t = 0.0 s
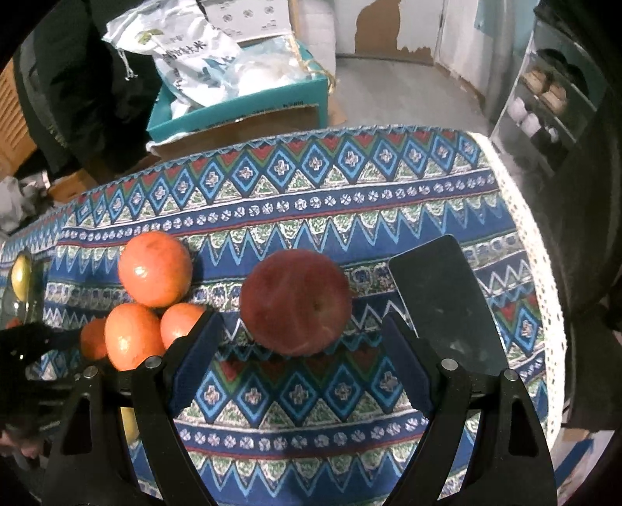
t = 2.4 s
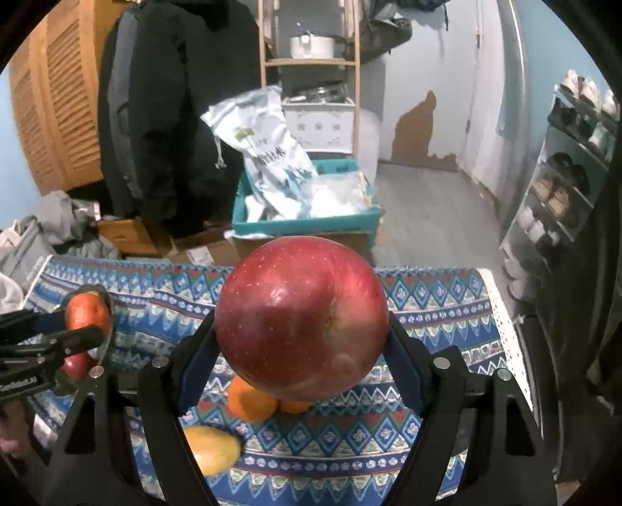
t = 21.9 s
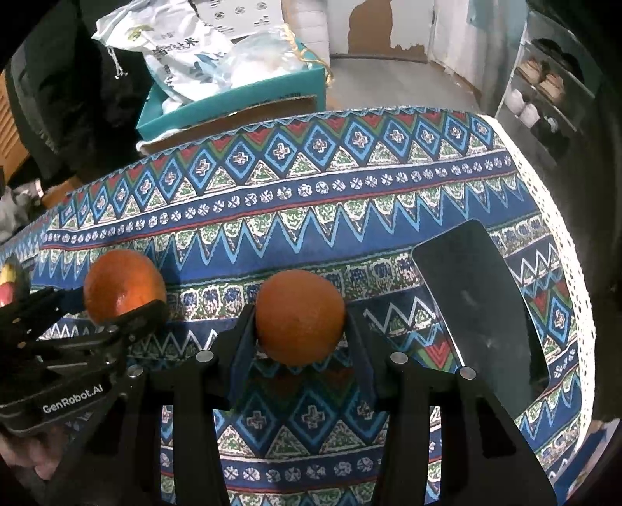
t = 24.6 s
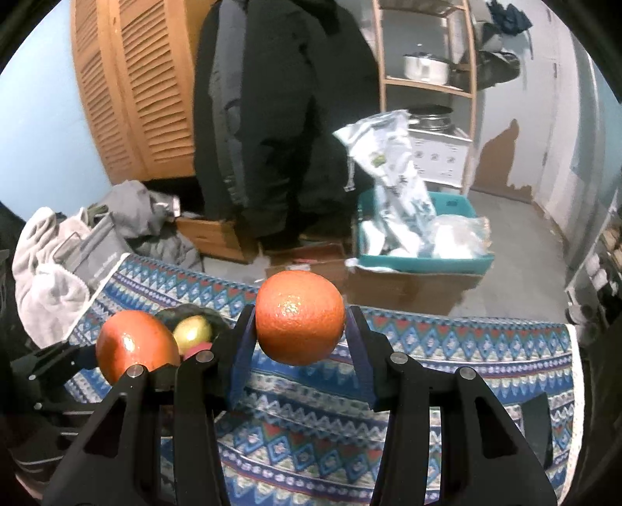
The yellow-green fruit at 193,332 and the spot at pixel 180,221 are 29.5 inches apart.
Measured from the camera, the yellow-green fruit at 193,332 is 13.1 inches away.
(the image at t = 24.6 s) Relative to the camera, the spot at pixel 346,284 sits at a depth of 30.9 inches.
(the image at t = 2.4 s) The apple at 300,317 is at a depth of 3.2 inches.
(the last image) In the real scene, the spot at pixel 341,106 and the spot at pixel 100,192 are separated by 46.8 inches, point to point.
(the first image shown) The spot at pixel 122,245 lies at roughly 8.6 inches from the camera.
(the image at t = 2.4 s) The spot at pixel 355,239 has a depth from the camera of 22.5 inches.
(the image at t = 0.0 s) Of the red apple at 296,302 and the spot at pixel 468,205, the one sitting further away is the spot at pixel 468,205.
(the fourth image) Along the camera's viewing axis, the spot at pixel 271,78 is 16.5 inches out.
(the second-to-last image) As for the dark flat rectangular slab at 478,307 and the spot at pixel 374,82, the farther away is the spot at pixel 374,82.
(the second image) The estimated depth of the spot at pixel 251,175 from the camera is 21.6 inches.
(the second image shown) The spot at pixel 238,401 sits 8.4 inches from the camera.
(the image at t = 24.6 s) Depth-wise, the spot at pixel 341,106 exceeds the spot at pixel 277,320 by 15.2 inches.
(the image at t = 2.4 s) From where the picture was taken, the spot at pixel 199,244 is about 31.4 inches away.
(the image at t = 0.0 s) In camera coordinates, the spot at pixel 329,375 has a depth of 6.4 inches.
